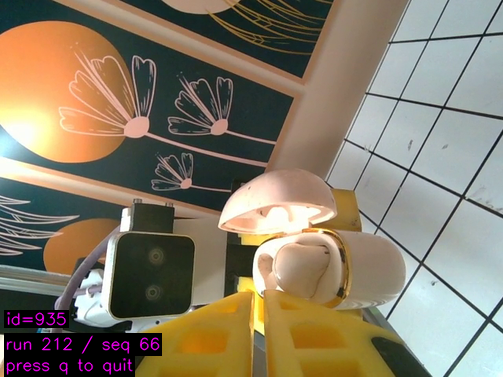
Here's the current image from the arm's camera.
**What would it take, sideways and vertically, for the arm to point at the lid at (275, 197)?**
Shift 0.4 cm right and 3.4 cm up.

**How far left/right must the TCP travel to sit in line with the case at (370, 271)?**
I'd say 3.0 cm right.

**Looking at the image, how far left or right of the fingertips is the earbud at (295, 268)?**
1.0 cm right to line up with the earbud at (295, 268).

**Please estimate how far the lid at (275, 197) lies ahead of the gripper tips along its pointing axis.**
About 0.5 cm along the axis.

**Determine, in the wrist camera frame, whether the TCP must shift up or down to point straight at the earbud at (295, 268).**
I'd say up.

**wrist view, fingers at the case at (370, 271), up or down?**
Direction: up.

